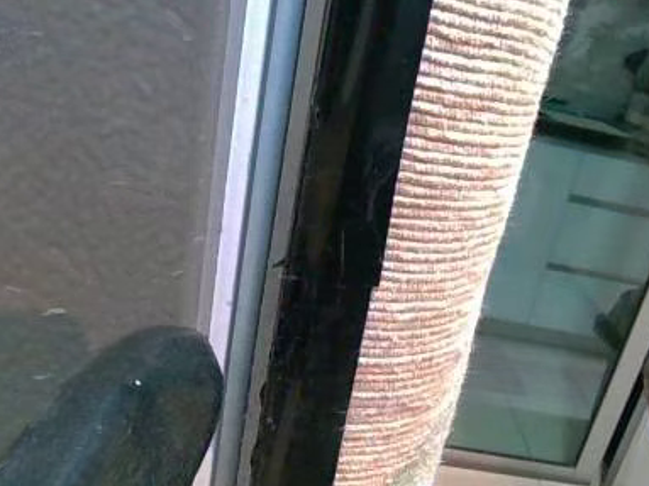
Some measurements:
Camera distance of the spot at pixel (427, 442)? Around 119 mm
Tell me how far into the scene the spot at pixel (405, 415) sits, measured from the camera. Around 111 mm
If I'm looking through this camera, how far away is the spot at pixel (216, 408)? Around 104 mm
